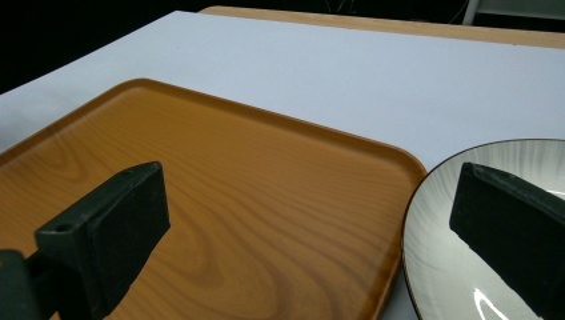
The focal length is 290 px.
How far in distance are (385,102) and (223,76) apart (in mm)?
203

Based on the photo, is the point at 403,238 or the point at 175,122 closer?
the point at 403,238

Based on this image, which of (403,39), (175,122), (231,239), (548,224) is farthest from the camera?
(403,39)

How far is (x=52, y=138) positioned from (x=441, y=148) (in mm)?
392

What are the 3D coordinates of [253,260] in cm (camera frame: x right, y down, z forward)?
(-1.7, 6.3, 18.4)

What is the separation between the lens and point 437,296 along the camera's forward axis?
0.465 feet

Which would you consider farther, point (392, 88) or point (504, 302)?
point (392, 88)

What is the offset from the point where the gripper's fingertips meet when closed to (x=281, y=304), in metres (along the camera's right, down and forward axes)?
(-0.009, 0.073, 0.050)

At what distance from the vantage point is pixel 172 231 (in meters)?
0.209

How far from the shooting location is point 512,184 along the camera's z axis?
73 mm

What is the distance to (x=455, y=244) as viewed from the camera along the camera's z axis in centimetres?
16.5

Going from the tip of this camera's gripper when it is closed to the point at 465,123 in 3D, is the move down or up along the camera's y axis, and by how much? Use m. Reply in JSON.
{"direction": "up", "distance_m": 0.040}

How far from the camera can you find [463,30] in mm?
390

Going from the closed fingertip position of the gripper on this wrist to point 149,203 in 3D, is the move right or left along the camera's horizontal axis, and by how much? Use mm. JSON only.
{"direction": "left", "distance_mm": 44}

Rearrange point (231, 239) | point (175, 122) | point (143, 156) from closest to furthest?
1. point (231, 239)
2. point (143, 156)
3. point (175, 122)

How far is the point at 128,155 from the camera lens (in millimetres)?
280

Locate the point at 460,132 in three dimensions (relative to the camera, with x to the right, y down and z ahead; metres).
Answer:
(0.149, -0.024, 0.240)

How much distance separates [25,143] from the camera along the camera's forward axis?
0.304 meters

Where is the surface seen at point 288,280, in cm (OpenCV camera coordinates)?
(0.4, 7.1, 17.1)

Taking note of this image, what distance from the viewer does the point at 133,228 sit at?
0.232 feet

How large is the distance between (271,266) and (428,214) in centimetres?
9.9

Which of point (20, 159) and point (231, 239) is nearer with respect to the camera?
point (231, 239)

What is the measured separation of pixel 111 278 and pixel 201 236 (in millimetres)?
144

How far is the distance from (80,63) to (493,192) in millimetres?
581

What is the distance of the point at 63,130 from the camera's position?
0.327m

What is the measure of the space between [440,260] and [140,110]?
330mm

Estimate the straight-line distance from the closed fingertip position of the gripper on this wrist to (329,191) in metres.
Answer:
0.106
